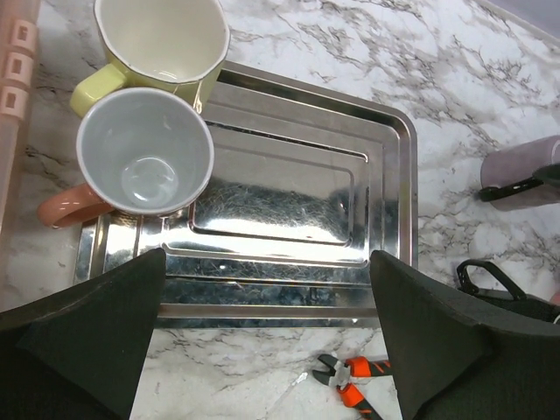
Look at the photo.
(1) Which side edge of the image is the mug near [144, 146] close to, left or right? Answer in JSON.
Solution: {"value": "left"}
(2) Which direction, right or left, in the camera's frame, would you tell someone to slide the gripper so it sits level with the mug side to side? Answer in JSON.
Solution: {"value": "left"}
